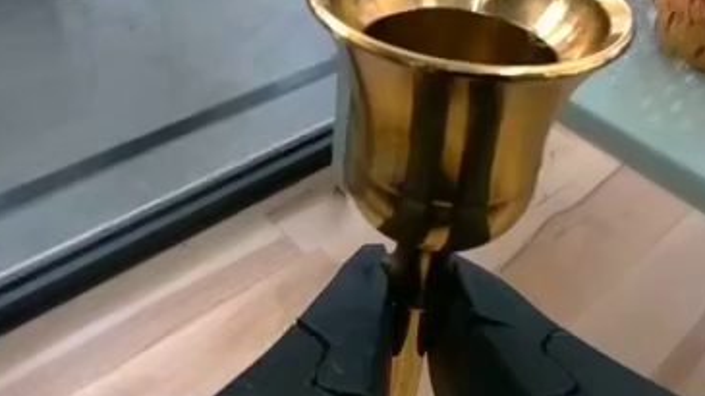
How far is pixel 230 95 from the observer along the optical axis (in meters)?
2.10

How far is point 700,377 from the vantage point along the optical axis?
327 millimetres

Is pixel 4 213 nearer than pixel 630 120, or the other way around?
pixel 630 120

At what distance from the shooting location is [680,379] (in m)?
0.33

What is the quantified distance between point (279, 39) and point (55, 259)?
7.083ft

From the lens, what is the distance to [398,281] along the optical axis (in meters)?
0.09

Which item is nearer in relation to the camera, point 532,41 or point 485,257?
point 532,41

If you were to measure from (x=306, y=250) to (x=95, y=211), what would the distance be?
4.682 ft

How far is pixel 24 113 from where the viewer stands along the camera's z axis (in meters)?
1.95

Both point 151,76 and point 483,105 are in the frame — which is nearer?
point 483,105

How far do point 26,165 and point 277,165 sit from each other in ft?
5.32

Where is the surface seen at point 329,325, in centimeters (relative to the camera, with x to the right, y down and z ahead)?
(-0.3, 1.5, 7.6)

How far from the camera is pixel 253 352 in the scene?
32.5cm

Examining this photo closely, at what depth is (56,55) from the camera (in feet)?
7.27

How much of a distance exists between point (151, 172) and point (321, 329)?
5.892ft

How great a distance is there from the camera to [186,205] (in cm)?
38.3

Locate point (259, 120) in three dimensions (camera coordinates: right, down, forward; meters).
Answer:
(-0.299, -0.250, 2.004)

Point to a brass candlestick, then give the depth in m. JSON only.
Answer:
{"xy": [472, 82], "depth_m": 0.073}
